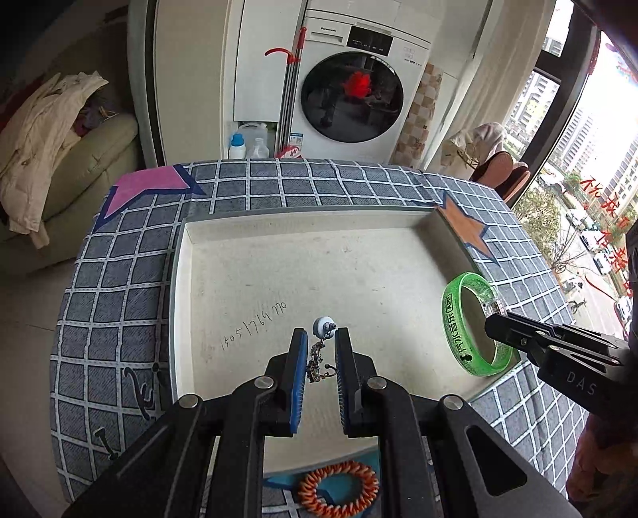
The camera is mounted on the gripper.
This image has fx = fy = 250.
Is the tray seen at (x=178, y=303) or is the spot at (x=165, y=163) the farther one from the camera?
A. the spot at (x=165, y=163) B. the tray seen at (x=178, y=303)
A

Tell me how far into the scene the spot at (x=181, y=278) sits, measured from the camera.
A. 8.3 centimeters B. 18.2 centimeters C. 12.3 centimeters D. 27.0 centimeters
B

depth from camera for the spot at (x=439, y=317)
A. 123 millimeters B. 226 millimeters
B

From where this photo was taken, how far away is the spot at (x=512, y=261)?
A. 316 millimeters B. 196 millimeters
A

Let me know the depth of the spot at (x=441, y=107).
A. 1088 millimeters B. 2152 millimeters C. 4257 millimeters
A

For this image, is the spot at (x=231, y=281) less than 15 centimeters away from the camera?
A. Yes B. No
B

